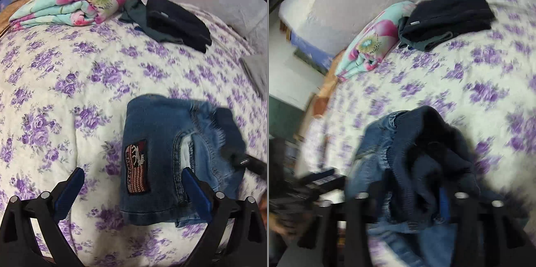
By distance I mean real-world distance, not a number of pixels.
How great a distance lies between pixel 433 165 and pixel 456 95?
0.434 feet

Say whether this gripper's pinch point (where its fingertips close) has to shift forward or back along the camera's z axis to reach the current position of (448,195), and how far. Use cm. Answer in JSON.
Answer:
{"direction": "back", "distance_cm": 5.9}

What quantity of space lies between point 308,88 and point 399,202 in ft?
5.947

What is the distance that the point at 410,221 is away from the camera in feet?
0.271

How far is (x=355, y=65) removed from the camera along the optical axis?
427 mm

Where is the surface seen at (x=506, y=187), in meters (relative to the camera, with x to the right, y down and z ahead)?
(0.114, 0.059, 0.094)

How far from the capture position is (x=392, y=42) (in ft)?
1.184

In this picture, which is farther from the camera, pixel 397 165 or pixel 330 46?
pixel 330 46

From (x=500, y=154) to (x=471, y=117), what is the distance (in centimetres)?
6.3

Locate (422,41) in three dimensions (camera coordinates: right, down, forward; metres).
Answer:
(0.045, -0.231, 0.253)

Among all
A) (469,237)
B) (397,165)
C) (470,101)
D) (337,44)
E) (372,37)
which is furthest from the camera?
(337,44)

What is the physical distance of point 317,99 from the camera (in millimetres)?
692

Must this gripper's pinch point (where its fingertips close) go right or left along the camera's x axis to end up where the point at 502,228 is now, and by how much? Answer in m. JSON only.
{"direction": "right", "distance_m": 0.040}

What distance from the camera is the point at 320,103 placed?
659 mm

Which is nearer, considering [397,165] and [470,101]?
[397,165]

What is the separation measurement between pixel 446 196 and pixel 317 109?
2.943 feet

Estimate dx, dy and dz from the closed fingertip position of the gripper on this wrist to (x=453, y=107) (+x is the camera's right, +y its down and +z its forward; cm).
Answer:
(6.3, -8.1, 4.3)

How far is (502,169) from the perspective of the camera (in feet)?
0.342

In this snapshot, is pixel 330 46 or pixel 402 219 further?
pixel 330 46

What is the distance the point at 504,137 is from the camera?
113mm

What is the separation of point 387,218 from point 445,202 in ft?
0.178

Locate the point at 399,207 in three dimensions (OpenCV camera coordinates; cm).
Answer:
(-0.4, 5.9, 8.8)

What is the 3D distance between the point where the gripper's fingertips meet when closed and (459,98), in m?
0.129

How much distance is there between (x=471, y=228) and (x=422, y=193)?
0.046 meters

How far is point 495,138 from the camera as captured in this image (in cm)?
12.0

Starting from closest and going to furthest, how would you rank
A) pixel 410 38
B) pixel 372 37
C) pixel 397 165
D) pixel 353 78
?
pixel 397 165
pixel 410 38
pixel 372 37
pixel 353 78

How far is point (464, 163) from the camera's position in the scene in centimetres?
10.3
